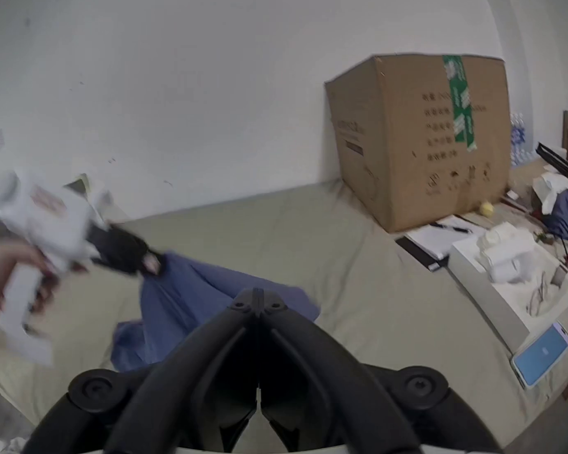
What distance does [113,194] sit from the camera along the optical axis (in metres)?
1.175

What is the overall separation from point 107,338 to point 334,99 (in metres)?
1.178

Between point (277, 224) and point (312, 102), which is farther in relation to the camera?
point (312, 102)

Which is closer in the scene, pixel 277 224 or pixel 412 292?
pixel 412 292

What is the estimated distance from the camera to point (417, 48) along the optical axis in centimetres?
87.5

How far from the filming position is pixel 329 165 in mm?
1165

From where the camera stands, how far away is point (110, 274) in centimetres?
68.6

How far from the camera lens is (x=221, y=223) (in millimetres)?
947

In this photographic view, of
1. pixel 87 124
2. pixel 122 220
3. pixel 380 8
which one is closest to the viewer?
pixel 380 8

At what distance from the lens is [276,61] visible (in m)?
0.913

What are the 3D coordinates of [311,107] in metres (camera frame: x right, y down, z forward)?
(0.145, -0.572, 1.025)

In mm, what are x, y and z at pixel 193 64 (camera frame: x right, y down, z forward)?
(-432, -789, 889)

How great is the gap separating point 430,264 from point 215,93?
1110mm

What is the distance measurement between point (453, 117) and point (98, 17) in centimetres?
180.1

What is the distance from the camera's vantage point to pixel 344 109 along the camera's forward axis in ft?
2.675

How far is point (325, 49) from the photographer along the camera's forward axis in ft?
2.931

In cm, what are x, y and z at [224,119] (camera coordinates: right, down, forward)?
(-28.4, -52.2, 103.2)

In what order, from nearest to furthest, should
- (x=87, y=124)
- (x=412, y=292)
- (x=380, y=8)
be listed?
(x=412, y=292)
(x=380, y=8)
(x=87, y=124)

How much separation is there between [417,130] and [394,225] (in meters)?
0.276

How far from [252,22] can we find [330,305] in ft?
3.937

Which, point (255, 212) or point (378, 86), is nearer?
point (378, 86)

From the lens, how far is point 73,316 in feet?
1.589

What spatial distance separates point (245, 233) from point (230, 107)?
0.639m
